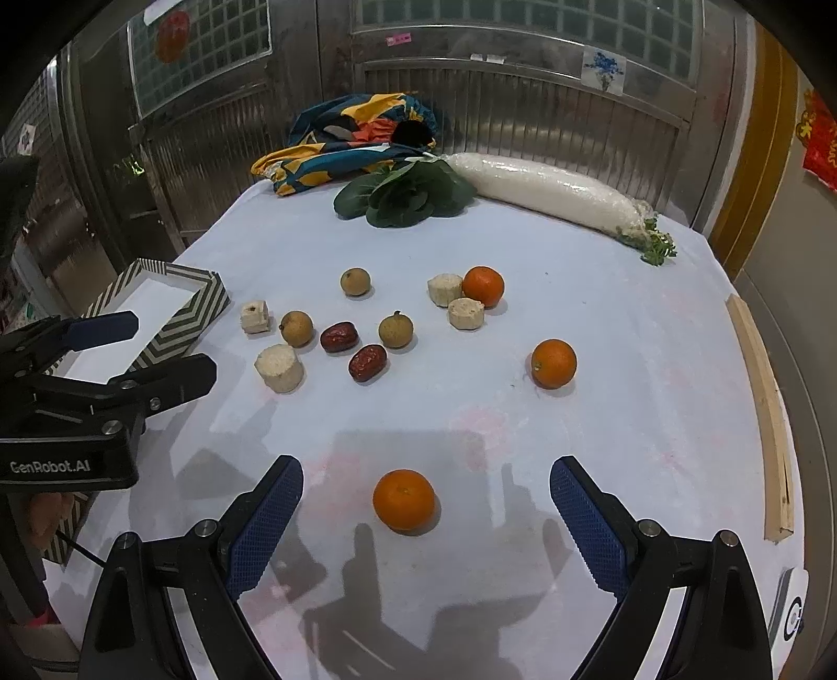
1. Is the width of the small orange at (402, 499) under 5 cm?
A: No B: Yes
B
2. The large orange at (484, 284) is fixed in place. Closer to the camera or farther from it: which way does the white cloth at (492, 596) have to go to reach it?
A: farther B: closer
A
3. Considering only the image's vertical axis, to reach the large orange at (484, 284), which way does the white cloth at (492, 596) need to move?
A: down B: up
B
4. Given a maximum jaw aperture of 1 cm, is the large orange at (484, 284) narrow enough to be grasped between the jaws?
A: Yes B: No
B
5. In terms of distance from the camera, is the large orange at (484, 284) closer or farther than the small orange at (402, 499)?
A: farther B: closer
A
6. If the large orange at (484, 284) were slid to the small orange at (402, 499), which way would it move in the image, down or up?
A: down B: up
A
